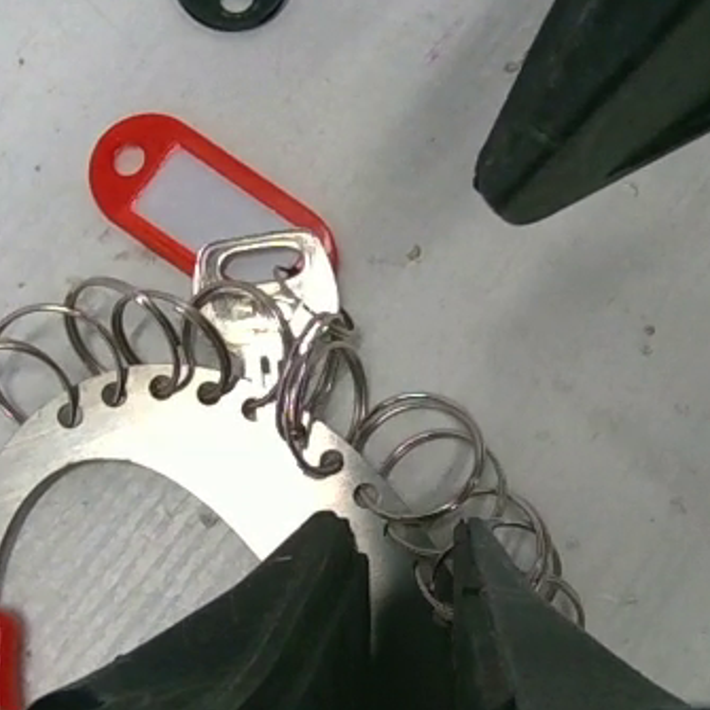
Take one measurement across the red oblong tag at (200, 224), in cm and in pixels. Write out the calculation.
Real span ≈ 2.3 cm
Opposite edges: (174, 265), (242, 163)
Span in pixels = √((242 − 174)² + (265 − 163)²) = 123 px
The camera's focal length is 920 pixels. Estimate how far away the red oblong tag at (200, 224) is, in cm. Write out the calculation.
Distance = focal length × real span ÷ span in pixels = 920 × 2.3 ÷ 123 = 17.2 cm
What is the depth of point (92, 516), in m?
0.158
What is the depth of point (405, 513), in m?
0.161
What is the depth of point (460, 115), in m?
0.174
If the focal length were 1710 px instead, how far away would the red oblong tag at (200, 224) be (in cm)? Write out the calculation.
Distance = focal length × real span ÷ span in pixels = 1710 × 2.3 ÷ 123 = 32.0 cm
